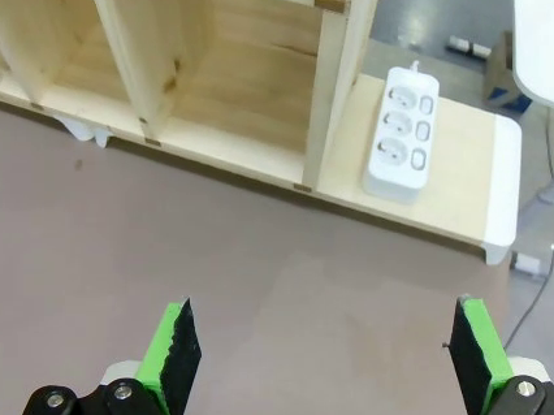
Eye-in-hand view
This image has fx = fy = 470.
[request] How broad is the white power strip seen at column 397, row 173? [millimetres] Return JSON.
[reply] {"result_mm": 70}
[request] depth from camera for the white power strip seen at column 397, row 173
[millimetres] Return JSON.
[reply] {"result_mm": 519}
